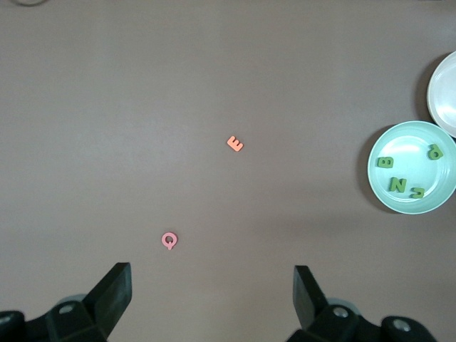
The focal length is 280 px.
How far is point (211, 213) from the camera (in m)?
0.614
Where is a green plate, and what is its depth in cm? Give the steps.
Pixel: (412, 158)
Opposite edges: (411, 121), (411, 214)
Apparent size = 214 - 121 = 93 px
Physical size ≈ 19.7 cm
Distance from the camera = focal length · physical size / apparent size = 280 · 19.7 / 93 = 59.3 cm
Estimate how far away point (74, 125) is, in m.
0.607
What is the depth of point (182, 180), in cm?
61.1
